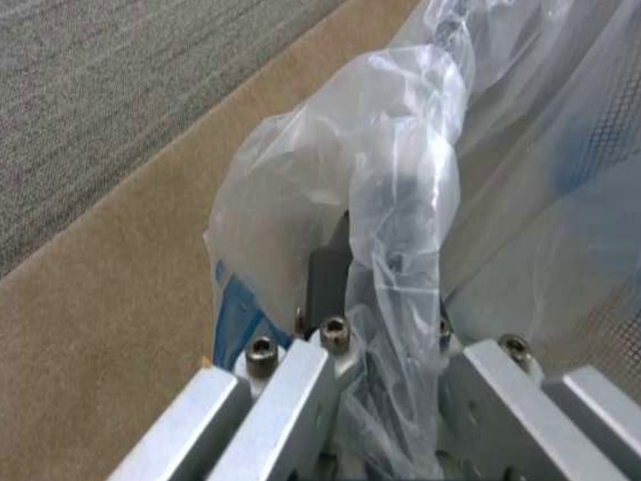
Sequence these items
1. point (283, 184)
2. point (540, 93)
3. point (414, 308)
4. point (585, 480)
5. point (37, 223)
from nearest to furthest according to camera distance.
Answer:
point (585, 480) < point (414, 308) < point (283, 184) < point (540, 93) < point (37, 223)

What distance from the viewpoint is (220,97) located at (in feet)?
2.00

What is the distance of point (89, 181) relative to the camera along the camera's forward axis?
1.578 feet

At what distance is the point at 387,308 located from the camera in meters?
0.10

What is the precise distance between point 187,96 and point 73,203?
0.21 m

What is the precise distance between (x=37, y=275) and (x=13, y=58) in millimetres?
251

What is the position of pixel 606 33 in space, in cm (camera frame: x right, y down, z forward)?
(13.1, -7.1, 16.5)

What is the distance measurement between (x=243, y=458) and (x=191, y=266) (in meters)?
0.45

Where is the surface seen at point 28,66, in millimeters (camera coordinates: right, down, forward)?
(-401, -179, 507)

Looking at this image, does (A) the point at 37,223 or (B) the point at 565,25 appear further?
(A) the point at 37,223

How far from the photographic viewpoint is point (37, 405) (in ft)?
1.23

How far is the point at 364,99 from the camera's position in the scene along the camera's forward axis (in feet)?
0.41

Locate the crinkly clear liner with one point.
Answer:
(395, 219)

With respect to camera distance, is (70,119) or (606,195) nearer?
(606,195)

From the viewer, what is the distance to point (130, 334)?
1.410ft

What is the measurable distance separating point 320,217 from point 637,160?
0.16m

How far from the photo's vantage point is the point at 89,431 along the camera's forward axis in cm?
38.2

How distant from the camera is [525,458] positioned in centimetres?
7.0
